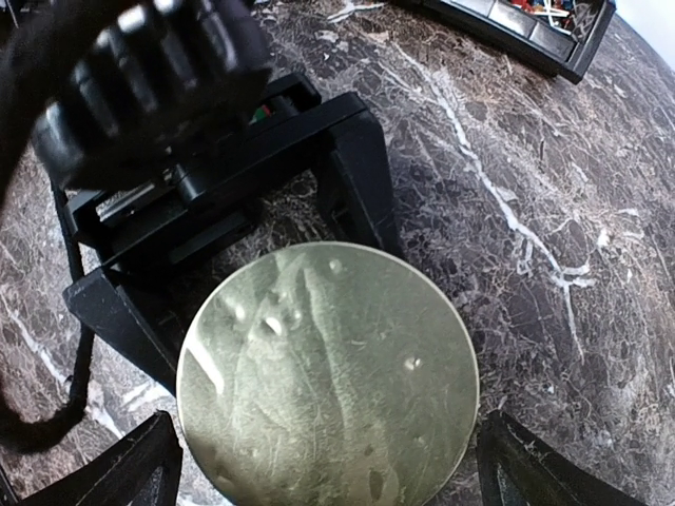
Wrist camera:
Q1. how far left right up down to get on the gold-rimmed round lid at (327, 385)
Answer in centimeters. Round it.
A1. Left by 0 centimeters, then up by 2 centimeters

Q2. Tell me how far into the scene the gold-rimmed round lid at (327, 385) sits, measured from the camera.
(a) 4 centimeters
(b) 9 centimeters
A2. b

